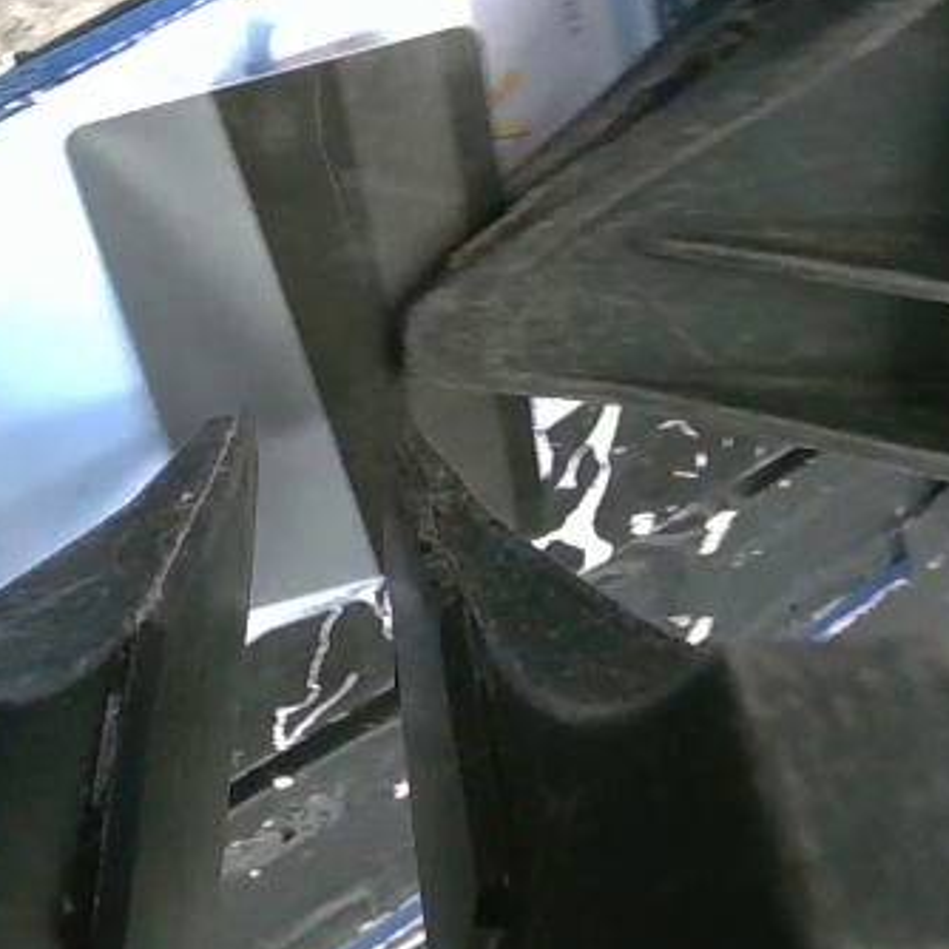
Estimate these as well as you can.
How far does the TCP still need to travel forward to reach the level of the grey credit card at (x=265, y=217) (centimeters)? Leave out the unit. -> 2.5
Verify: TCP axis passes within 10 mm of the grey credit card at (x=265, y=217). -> no
